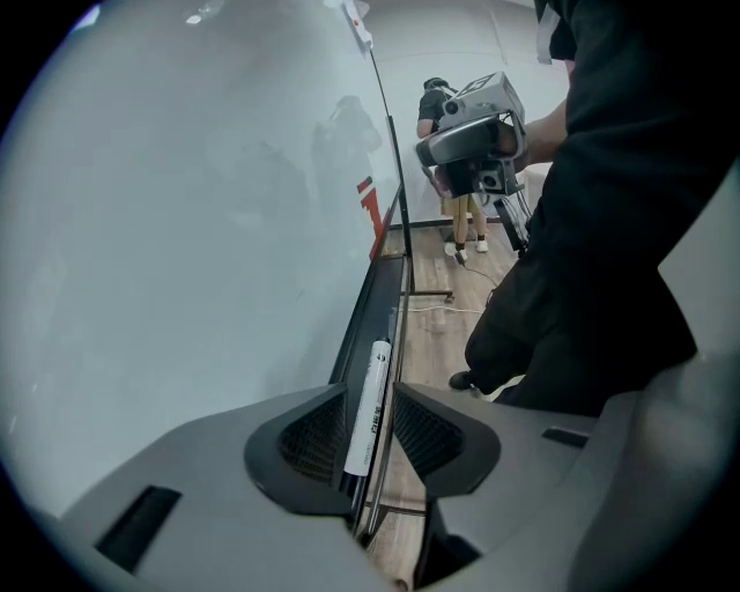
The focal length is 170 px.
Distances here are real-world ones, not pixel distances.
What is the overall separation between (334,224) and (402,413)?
170 mm

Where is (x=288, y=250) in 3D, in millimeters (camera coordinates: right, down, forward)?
(-55, -32, 110)

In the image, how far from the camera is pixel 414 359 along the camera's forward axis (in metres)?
0.98

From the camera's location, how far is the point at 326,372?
0.472 ft

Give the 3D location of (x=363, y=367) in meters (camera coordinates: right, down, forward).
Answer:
(-0.006, 0.067, 0.162)

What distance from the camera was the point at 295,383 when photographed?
0.358ft

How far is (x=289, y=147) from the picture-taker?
0.10 m

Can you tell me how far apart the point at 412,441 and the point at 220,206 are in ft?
0.50

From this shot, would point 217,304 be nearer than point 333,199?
Yes

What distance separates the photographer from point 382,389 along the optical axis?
0.13m

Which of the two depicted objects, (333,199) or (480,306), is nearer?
(333,199)

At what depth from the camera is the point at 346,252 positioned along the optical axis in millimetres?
190

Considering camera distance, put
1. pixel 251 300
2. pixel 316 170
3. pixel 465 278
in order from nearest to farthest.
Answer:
pixel 251 300 → pixel 316 170 → pixel 465 278

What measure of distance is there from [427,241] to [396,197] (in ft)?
4.78

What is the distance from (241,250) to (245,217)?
1.8 cm

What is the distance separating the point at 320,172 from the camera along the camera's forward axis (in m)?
0.14

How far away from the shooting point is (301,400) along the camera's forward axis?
7.1 cm

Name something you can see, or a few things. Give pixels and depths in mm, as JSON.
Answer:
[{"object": "dark tray", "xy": [378, 288], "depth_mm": 233}, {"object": "white whiteboard marker", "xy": [371, 402], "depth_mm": 122}]
